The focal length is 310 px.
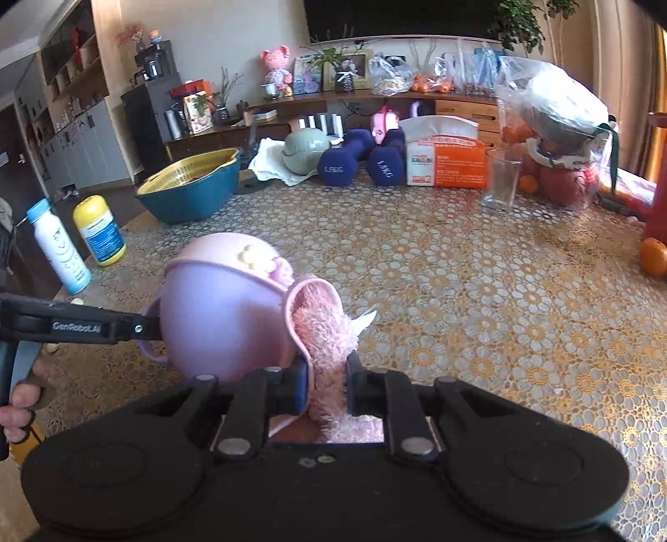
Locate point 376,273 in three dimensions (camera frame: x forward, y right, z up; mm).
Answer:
(320, 50, 12)

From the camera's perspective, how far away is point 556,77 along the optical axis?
27.3 cm

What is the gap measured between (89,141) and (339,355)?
3870 mm

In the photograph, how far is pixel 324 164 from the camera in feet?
1.56

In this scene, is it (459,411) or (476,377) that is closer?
(459,411)

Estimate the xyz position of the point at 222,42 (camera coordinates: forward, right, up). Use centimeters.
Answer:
(170.4, -78.8, 181.7)

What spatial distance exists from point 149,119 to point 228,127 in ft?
2.68

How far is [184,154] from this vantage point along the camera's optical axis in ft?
6.98

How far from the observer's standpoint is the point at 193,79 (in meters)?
1.98

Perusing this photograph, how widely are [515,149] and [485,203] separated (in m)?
0.14

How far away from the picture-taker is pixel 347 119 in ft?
6.01

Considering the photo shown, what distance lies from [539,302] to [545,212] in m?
0.21

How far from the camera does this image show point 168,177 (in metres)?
0.53

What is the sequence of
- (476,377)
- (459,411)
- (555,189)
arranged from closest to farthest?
(459,411) → (476,377) → (555,189)

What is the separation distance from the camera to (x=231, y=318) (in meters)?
0.15

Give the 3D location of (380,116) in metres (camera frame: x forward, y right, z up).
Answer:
(1.525, 0.292, 0.933)

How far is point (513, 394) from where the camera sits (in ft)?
0.64

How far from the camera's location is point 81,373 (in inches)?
10.24

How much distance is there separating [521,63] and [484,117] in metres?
1.22

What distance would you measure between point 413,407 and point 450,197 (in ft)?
1.39

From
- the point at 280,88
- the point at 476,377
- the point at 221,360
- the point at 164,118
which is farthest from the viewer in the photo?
the point at 164,118

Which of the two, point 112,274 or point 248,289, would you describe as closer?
point 248,289
